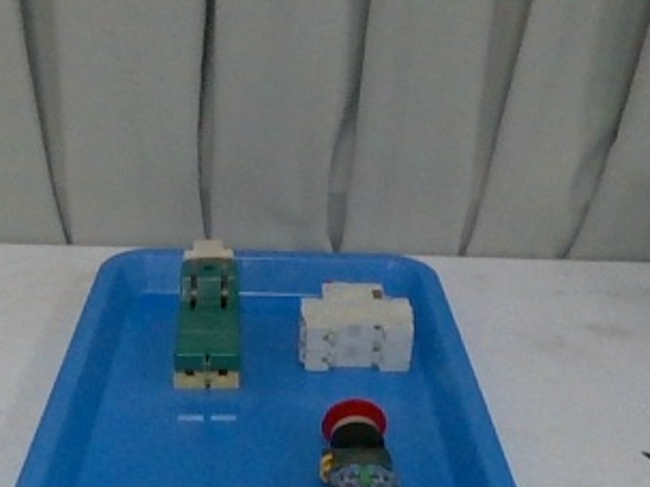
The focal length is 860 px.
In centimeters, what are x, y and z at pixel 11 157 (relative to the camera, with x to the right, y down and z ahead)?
(-25.8, -7.1, 69.6)

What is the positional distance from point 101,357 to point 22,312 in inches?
4.87

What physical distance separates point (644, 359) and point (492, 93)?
0.237 metres

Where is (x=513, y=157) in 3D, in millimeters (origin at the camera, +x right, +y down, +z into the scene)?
(153, -68, 726)

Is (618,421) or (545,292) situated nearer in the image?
(618,421)

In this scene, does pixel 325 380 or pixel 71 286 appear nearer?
pixel 325 380

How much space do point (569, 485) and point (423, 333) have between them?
0.156 meters

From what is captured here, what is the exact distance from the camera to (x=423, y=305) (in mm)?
646

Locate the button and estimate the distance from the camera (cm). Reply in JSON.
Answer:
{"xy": [361, 466], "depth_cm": 45.1}

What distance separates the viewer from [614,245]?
780 mm

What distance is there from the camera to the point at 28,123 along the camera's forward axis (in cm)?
68.4

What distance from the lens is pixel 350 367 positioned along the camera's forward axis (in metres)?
0.596

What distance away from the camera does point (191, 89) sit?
67.5 centimetres

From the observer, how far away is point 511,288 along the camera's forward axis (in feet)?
2.429

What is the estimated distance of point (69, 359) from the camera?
531 mm

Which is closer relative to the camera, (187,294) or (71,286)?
(187,294)

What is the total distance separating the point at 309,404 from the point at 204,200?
0.240 metres

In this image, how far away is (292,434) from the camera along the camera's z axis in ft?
1.739
